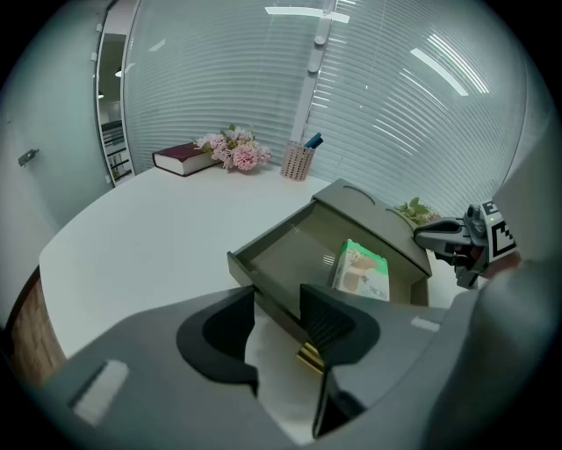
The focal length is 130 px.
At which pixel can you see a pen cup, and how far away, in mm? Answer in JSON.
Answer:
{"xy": [299, 162], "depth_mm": 333}

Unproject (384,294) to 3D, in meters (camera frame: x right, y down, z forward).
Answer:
(0.133, 0.091, 0.127)

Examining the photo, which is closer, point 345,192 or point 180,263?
point 180,263

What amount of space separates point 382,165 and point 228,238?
536mm

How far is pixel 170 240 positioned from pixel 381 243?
30.4cm

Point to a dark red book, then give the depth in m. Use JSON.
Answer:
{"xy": [184, 158], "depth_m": 0.254}

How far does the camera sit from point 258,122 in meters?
0.385

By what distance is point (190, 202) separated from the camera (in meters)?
0.216

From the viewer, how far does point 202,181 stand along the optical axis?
0.276 metres

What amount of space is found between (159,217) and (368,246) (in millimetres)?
339

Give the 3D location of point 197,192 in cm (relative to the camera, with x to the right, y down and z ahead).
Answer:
(-16.6, -6.3, 24.3)

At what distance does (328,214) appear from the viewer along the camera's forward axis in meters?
0.206

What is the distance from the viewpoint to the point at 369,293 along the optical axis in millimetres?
121

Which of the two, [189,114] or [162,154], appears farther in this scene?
[189,114]

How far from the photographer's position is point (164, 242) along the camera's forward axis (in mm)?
147

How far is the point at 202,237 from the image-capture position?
16.8 centimetres

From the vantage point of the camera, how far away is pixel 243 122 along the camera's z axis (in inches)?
15.43

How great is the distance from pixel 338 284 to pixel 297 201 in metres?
0.194

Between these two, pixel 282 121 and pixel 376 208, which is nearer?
pixel 376 208
